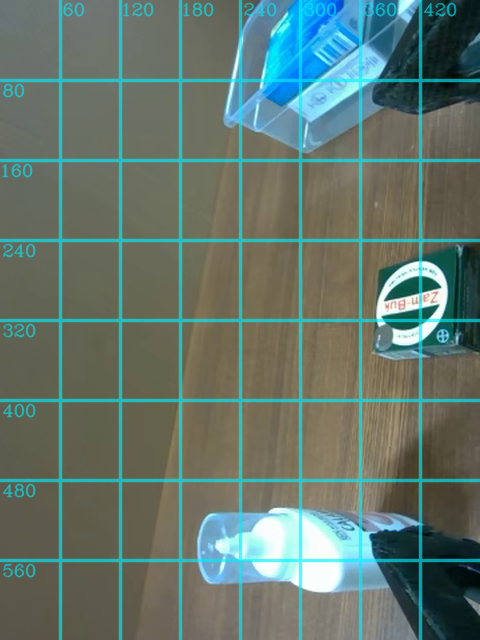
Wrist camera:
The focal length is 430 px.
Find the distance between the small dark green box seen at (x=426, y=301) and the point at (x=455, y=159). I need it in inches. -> 4.6 in.
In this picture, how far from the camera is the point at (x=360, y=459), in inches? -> 12.3 in.
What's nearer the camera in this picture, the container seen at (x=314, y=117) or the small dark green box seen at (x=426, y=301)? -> The small dark green box.
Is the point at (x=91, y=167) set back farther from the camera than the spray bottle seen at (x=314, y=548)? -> Yes.
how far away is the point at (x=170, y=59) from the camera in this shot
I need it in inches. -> 25.2 in.
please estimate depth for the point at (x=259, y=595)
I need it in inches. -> 14.6 in.
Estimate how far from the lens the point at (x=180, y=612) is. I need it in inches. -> 18.6 in.
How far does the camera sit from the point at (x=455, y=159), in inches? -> 11.9 in.
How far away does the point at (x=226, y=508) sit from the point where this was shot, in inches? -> 17.6 in.
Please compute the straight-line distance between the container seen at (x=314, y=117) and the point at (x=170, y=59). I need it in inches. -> 13.7 in.
